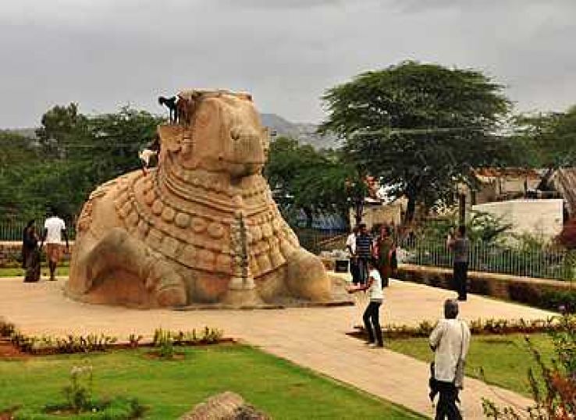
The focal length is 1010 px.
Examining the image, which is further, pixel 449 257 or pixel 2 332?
pixel 449 257

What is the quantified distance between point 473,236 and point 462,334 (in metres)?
16.5

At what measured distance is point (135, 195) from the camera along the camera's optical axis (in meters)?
15.5

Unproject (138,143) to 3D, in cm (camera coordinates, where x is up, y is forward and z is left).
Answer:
(238, 3594, 534)

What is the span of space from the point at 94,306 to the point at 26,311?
0.99 m

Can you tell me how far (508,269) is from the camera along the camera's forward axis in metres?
20.5

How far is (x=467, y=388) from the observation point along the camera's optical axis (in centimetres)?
982

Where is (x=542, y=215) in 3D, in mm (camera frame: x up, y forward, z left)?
(-165, 28297, -7167)

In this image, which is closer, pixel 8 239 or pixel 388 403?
pixel 388 403

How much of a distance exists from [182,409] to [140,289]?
647 cm

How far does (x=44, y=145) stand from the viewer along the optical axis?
58062 millimetres

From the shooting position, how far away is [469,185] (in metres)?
35.1

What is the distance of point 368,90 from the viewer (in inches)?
1388

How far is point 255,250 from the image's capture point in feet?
48.9

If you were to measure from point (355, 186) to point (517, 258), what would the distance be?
515 inches

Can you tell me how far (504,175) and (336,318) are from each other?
2536 cm

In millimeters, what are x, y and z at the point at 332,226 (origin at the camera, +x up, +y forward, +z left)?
(-589, 37062, -1653)

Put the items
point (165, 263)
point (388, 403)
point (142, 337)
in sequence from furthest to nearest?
point (165, 263)
point (142, 337)
point (388, 403)

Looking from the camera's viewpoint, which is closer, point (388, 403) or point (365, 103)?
point (388, 403)

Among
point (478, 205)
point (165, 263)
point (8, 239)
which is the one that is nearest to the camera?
point (165, 263)

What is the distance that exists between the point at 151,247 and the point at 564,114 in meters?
34.9

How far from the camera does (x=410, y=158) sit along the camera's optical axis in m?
33.8

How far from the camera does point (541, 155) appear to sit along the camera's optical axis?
42.0 meters
